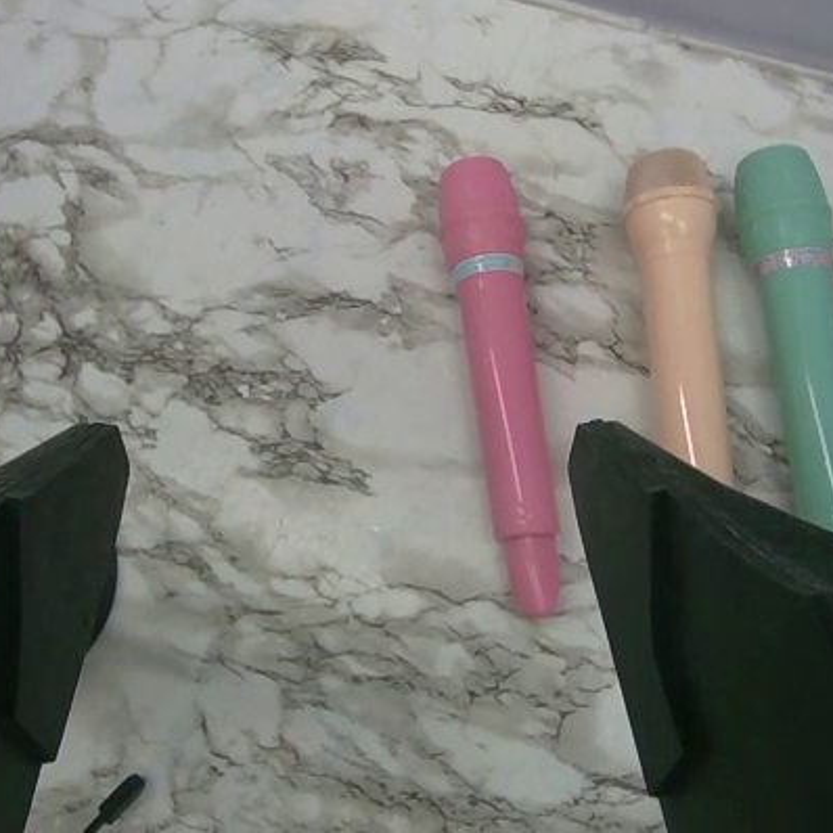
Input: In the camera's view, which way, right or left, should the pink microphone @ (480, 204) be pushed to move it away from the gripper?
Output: right
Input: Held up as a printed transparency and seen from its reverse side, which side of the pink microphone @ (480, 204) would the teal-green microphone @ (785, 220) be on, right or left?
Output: left
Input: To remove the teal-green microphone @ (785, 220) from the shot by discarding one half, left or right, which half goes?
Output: right
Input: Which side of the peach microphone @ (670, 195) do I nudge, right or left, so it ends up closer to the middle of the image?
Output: right
